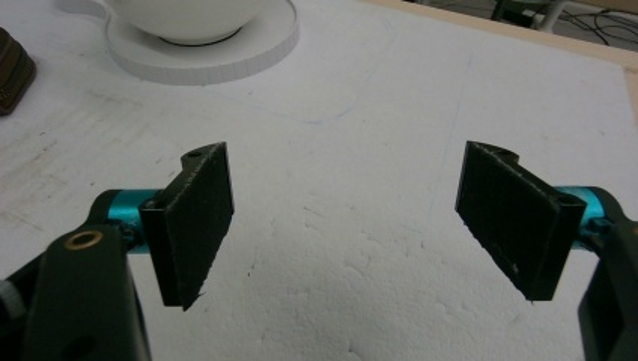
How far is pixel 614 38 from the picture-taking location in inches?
64.28

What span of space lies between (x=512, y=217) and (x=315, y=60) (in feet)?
0.727

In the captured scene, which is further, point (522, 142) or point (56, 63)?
point (56, 63)

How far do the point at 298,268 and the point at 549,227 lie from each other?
10.8 centimetres

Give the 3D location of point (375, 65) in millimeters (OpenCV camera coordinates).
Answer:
(47, -95, 270)

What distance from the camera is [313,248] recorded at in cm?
16.4

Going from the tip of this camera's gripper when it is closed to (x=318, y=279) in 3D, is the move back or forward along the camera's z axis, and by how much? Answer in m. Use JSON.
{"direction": "forward", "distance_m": 0.041}

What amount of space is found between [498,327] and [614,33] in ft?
7.371

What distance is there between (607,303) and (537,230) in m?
0.019

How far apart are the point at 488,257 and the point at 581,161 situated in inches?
4.19

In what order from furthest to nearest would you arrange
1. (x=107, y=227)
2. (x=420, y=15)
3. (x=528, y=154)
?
(x=420, y=15) > (x=528, y=154) > (x=107, y=227)

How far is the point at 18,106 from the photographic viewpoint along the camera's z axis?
0.228m

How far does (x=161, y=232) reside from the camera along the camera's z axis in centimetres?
7.4

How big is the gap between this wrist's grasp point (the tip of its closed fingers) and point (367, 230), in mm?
64

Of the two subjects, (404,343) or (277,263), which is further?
(277,263)

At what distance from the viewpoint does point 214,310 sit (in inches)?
5.65

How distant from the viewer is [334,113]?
23.0 cm

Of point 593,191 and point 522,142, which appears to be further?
point 522,142

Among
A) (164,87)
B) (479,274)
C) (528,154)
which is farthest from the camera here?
(164,87)

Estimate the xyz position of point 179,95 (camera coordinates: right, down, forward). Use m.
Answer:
(-0.102, -0.062, 0.240)

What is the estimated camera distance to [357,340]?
0.137m

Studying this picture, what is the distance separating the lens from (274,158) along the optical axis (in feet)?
0.662

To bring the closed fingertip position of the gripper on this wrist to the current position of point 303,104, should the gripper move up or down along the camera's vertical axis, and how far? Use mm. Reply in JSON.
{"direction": "up", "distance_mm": 61}

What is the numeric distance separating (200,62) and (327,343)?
212mm

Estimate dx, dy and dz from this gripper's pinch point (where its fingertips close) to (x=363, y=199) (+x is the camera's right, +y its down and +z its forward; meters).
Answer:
(0.016, 0.004, 0.072)

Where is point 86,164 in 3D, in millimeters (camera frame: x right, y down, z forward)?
(-139, -9, 195)

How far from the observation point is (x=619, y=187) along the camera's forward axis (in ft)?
0.635
